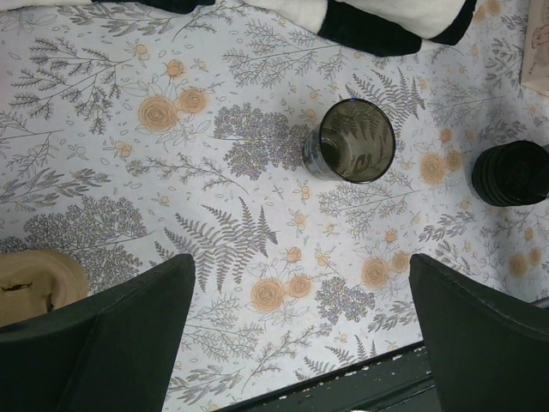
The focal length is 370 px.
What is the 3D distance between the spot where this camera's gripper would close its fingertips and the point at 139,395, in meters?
0.073

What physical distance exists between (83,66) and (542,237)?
687 millimetres

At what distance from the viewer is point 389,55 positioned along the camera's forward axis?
48.9 centimetres

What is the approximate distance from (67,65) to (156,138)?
109 millimetres

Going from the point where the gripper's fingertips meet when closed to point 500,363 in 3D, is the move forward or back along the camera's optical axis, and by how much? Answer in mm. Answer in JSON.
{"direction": "back", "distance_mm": 73}

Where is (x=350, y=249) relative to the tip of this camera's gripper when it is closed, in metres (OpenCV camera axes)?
(0.087, 0.036, 0.322)

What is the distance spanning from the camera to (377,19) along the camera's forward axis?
0.460m

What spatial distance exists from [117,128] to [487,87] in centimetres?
52.5

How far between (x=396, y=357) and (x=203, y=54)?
45.4cm

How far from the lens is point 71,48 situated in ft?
1.297

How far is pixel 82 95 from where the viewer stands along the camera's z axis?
1.301 ft

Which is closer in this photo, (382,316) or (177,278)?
(177,278)

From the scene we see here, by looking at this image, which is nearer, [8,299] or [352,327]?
[8,299]

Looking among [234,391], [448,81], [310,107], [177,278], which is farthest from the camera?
[448,81]

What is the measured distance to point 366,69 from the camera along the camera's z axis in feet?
1.598

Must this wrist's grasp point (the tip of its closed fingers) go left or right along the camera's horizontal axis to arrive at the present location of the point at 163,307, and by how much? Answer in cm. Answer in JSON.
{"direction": "left", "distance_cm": 4.7}

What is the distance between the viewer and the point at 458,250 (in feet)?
1.698

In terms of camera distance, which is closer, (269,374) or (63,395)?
(63,395)

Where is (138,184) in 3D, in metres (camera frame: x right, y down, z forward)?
(-0.144, -0.023, 0.408)

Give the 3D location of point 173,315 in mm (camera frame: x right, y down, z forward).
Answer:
(-34, 37, 129)

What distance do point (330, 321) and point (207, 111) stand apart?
29.5 centimetres

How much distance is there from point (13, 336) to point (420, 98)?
0.539 metres

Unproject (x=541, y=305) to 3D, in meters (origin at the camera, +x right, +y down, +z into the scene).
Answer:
(0.436, 0.164, 0.558)

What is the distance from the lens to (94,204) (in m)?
0.396

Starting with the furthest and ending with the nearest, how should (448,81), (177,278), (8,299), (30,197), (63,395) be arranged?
(448,81) → (30,197) → (8,299) → (177,278) → (63,395)

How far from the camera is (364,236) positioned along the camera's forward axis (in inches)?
18.79

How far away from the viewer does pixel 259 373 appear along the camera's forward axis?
0.433 meters
